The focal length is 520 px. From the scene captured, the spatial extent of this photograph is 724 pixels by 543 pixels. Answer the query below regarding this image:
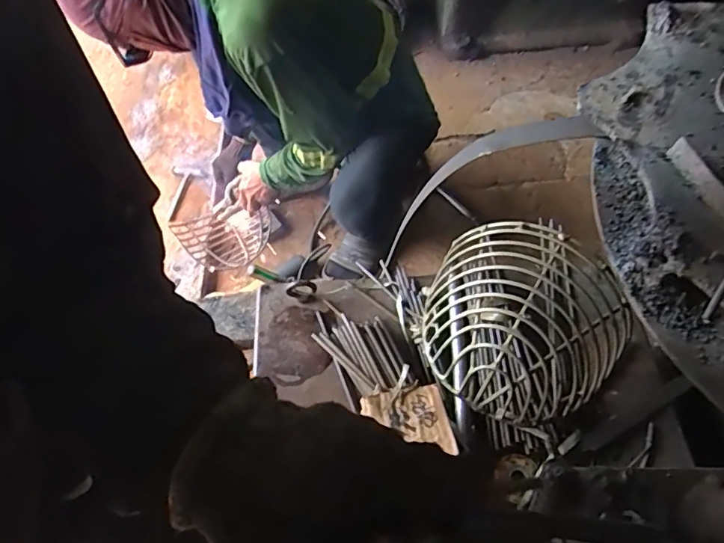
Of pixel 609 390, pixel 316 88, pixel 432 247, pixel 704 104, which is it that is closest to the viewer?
pixel 704 104

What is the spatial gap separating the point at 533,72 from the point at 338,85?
0.960 metres

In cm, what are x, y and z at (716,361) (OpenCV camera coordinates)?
(22.6, 5.8, 31.7)

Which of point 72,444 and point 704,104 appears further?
point 704,104

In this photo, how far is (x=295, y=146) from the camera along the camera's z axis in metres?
1.007

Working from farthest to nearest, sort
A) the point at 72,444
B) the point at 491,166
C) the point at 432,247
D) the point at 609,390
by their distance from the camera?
the point at 491,166, the point at 432,247, the point at 609,390, the point at 72,444

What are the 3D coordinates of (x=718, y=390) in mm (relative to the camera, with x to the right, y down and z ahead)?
(225, 75, 313)

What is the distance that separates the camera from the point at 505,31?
155.9 centimetres

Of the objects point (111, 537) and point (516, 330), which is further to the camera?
point (516, 330)

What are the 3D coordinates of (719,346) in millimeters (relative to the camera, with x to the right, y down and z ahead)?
(232, 49, 322)

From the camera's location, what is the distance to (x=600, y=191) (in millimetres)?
385

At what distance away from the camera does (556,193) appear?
140.0 centimetres

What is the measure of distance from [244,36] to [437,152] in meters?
0.804

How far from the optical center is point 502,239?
61.4cm

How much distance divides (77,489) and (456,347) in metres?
0.387

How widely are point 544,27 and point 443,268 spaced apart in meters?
1.229

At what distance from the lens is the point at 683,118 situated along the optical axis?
0.383 m

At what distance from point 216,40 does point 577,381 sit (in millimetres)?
753

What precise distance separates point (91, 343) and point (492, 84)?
1550mm

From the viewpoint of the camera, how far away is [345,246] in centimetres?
126.9

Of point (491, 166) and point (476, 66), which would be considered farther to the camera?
point (476, 66)

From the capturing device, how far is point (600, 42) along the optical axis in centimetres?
160.0

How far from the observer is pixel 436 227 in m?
1.293
